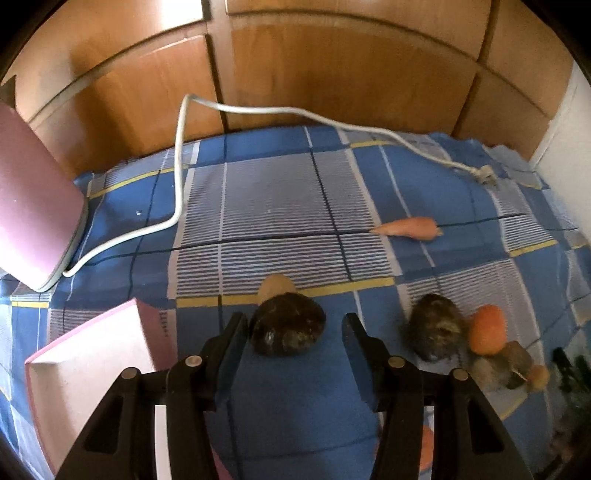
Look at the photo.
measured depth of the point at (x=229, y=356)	7.9 centimetres
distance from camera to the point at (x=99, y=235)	17.4 centimetres
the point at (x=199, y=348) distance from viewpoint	13.1 centimetres
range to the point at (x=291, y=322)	11.3 centimetres
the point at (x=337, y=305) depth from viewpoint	15.1 centimetres
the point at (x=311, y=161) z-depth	22.0 centimetres
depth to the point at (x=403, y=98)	23.8 centimetres
